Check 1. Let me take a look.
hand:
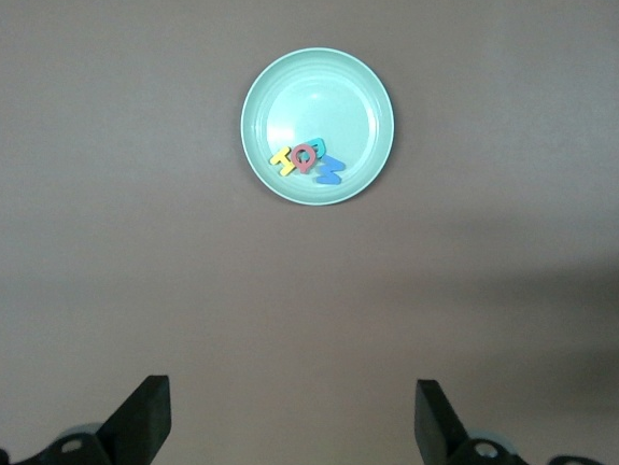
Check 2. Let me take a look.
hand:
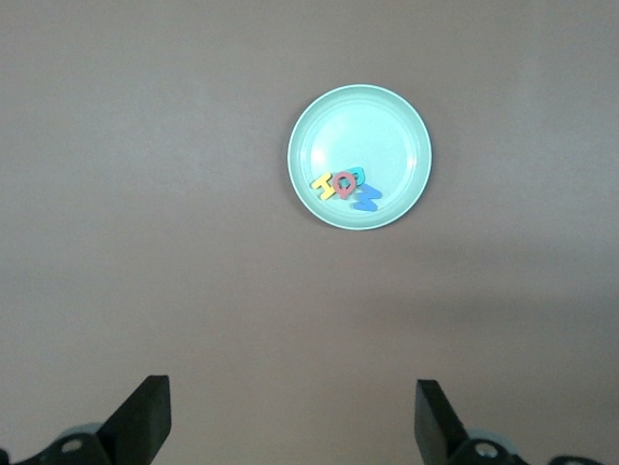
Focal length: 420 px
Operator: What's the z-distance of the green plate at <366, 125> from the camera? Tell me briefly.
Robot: Somewhere near 23 inches.
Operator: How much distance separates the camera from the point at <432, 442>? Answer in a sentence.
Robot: Its depth is about 5 inches.
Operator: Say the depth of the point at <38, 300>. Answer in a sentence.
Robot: It's 26 inches away.
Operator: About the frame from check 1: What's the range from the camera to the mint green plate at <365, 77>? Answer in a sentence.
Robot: That's 21 inches.
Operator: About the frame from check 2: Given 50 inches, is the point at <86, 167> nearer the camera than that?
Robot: yes
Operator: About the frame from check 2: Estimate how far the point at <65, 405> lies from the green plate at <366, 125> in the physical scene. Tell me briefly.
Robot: Around 25 inches.
